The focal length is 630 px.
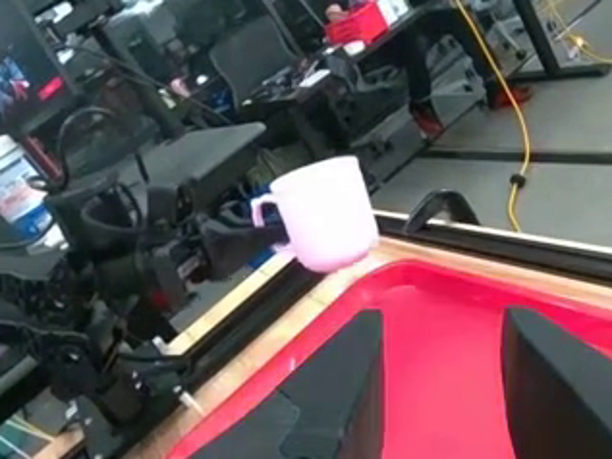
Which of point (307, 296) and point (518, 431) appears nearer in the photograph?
point (518, 431)

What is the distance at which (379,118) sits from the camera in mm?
3853

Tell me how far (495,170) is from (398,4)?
37.45 inches

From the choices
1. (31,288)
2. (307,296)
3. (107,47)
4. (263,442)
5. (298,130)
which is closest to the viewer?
(263,442)

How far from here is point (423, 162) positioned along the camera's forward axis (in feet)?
12.266

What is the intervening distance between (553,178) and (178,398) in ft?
7.829

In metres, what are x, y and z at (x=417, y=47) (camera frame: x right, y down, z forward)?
(0.686, -1.108, 3.740)

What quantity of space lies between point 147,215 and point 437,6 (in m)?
2.828

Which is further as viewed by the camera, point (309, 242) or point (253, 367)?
point (253, 367)

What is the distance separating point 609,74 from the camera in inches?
129.00

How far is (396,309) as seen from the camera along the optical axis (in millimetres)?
655

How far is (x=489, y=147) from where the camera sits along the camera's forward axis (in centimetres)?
338.0

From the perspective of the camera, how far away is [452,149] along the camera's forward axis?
3.660m

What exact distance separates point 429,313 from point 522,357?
1.771ft

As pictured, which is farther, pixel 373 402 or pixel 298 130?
pixel 298 130

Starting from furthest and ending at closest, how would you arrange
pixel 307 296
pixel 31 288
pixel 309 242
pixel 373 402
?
pixel 307 296
pixel 31 288
pixel 309 242
pixel 373 402

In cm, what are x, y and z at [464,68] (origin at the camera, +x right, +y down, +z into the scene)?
(107.9, -109.4, 414.3)

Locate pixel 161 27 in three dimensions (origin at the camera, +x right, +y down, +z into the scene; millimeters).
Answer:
(-846, -1201, 3830)

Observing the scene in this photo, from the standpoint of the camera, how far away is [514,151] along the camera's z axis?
3162mm

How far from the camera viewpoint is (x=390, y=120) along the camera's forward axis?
399.7 cm

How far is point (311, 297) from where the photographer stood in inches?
31.38

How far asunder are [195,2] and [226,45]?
1.696ft

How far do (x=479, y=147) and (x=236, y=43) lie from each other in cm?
149.2
